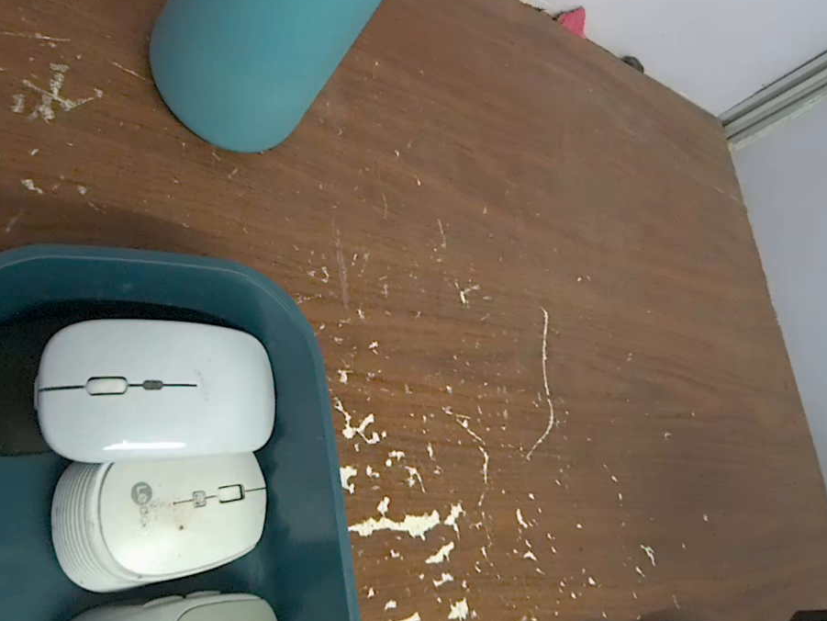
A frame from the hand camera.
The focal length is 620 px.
- Tell me the actual length of the white mouse at column 140, row 389. Give it in cm. Format: JSON
- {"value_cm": 10.3}
